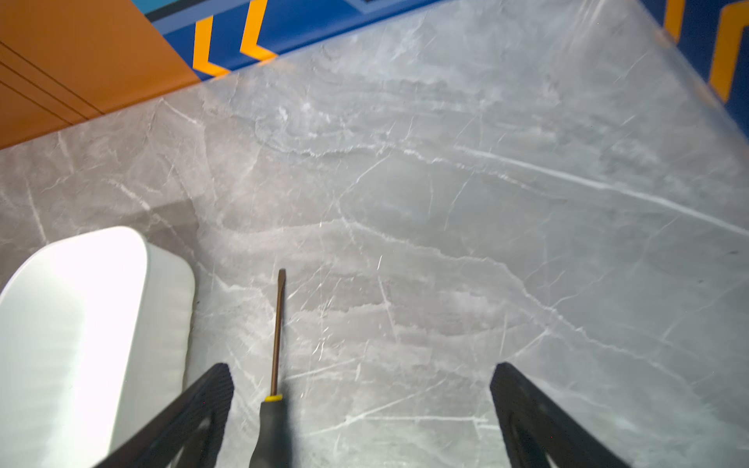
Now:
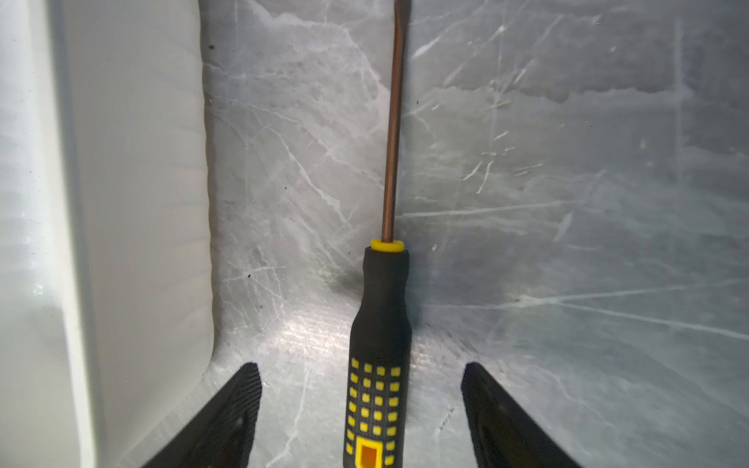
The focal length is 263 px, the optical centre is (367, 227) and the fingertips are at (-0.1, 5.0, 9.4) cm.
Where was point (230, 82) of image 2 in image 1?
[204, 318]
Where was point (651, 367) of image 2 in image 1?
[414, 450]
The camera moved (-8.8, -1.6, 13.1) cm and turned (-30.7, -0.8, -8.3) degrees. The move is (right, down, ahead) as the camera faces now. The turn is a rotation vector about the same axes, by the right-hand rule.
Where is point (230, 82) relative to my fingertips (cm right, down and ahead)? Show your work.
Match in image 1: (204, 318)
Lens distortion: small, but non-square pixels can throw off triangulation
Estimated depth: about 12.6 cm
Right of the camera: about -6.6 cm
Down from the camera: about -6.5 cm
Offset = (right, down, depth) - fingertips = (-6.6, -6.5, 12.6) - (-0.1, 5.0, 9.4) = (-6.5, -11.5, 3.2) cm
Between the fingers? no
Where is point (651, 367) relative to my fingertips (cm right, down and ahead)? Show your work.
Match in image 1: (414, 450)
Lens distortion: small
Corrected for the turn = (414, 450) rotated by (30.7, 0.8, 8.3) degrees = (390, 275)
Parallax in x = 390 - 651 = -261 px
Pixels from centre = 390 - 367 = 23 px
Depth = (focal length * move right - pixels from centre * move ahead) / parallax = (263 * (-8.8) - 23 * 13.1) / (-261) = (-2314.4 - 301.3) / (-261) = -2615.7 / (-261) = 10.0 cm
Right of the camera: about 10.9 cm
Down from the camera: about 5.0 cm
Offset = (right, down, depth) - fingertips = (10.9, 5.0, 10.0) - (-0.1, 5.0, 9.4) = (11.0, 0.0, 0.6) cm
Between the fingers? no
